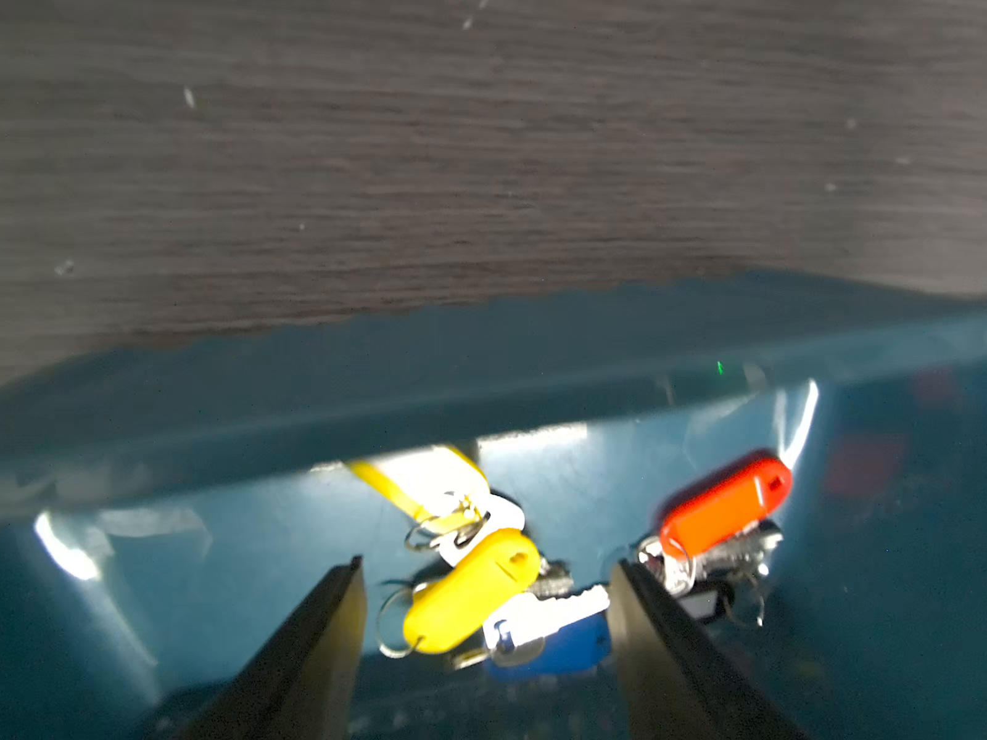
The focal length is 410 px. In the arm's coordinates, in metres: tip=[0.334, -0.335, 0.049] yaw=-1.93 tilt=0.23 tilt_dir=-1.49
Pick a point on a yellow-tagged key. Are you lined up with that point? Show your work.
Yellow-tagged key: at (450, 610)
Going straight down, the gripper lands at: (458, 510)
Gap right in the picture ≈ -0.004 m
Gap up in the picture ≈ -0.029 m
Picture right, in the arm's axes = (cos(yaw), sin(yaw)) = (cos(-1.93), sin(-1.93)) = (-0.352, -0.936)
Picture up, in the arm's axes = (-sin(yaw), cos(yaw)) = (0.936, -0.352)
Move = gap right * picture right + gap up * picture up = -0.004 * (-0.352, -0.936) + (-0.029) * (0.936, -0.352) = (-0.026, 0.014) m
Goal = tip + move = (0.334, -0.335) + (-0.026, 0.014) = (0.308, -0.321) m
Length of the move = sqrt((-0.026)^2 + 0.014^2) = 0.030 m
Lined up (within 0.02 m)? 0.030 >= 0.02, so no
